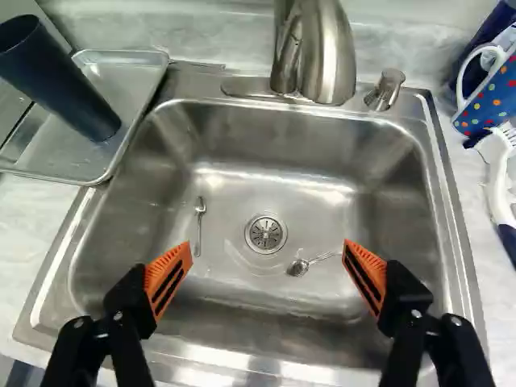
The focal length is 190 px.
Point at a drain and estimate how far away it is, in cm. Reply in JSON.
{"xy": [265, 233], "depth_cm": 51.4}
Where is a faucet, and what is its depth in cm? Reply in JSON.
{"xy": [326, 48], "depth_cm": 15.4}
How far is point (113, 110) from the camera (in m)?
0.357
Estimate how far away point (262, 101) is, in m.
0.392
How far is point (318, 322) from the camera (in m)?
0.407
